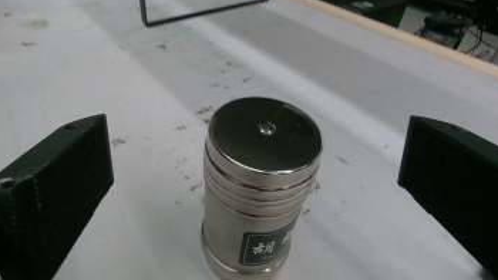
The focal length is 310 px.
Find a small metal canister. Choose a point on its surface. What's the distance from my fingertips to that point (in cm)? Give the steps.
Where the fingertips would meet: pixel (250, 126), depth ~ 11.2 cm
Small metal canister: pixel (262, 141), depth ~ 10.3 cm
Forward = object depth - fingertip depth = 10.3 - 11.2 = -0.9 cm
Right of the fingertips ~ 0.3 cm
Down from the fingertips ~ 0.4 cm
Straight-line distance = sqrt(forward**2 + right**2 + down**2) = sqrt((-0.9)**2 + 0.3**2 + 0.4**2) = 1.0 cm
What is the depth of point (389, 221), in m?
0.17
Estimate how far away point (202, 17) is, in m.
0.40
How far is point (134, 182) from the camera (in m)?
0.18
